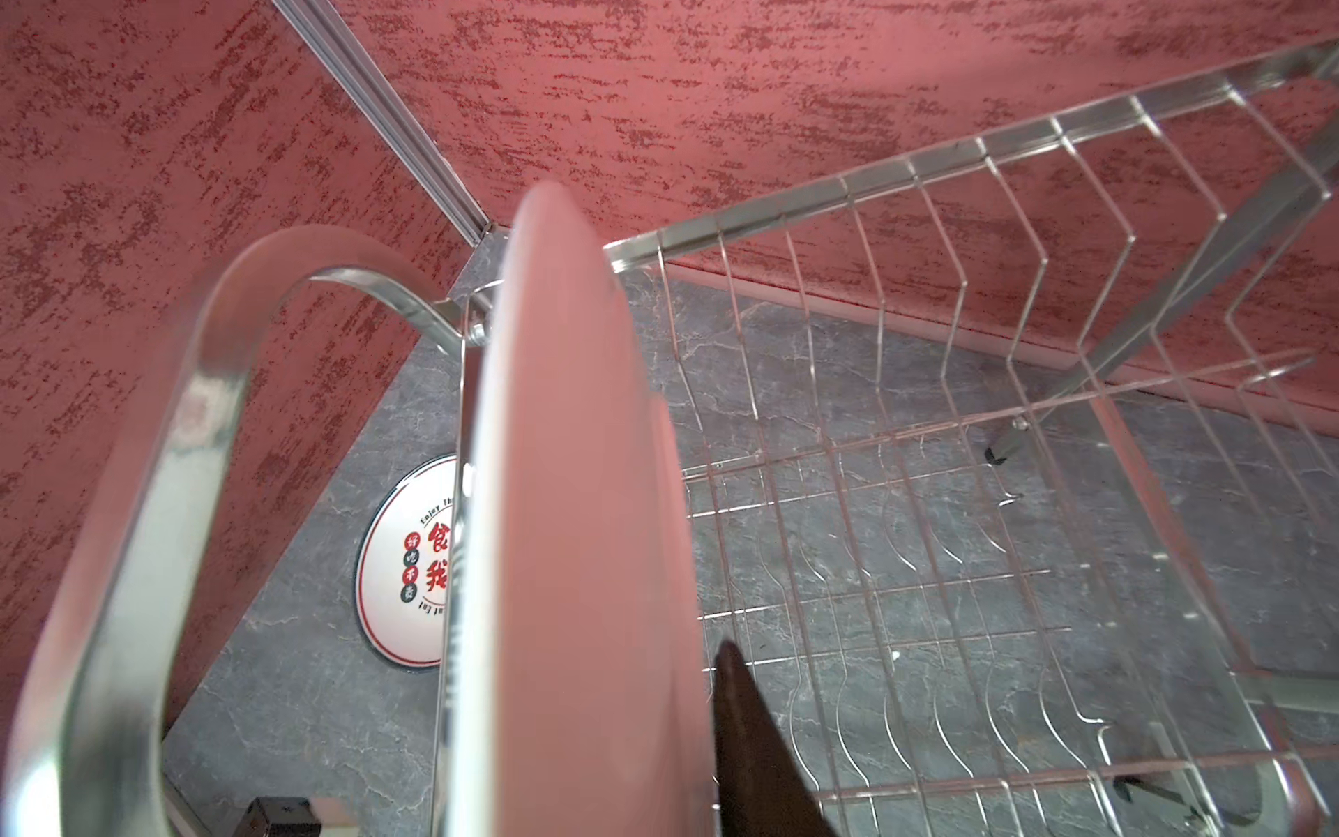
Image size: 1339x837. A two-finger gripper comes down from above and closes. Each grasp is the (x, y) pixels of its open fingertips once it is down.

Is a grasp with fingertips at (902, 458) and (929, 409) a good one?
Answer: Yes

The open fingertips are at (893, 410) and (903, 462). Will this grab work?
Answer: Yes

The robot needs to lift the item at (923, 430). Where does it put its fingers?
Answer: [[925, 406], [939, 455]]

